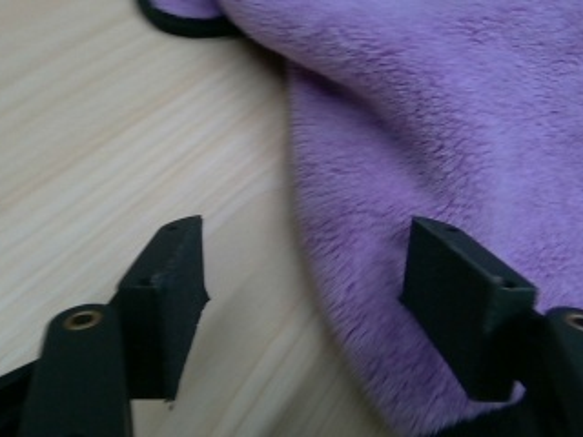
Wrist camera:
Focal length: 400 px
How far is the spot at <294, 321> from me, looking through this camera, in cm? 12.2 cm
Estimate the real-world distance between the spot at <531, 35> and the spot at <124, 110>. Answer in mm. 155 mm
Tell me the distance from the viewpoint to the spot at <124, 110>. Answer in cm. 15.5 cm
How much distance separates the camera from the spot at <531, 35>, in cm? 14.6 cm
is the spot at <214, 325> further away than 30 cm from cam No
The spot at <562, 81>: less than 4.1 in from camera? No
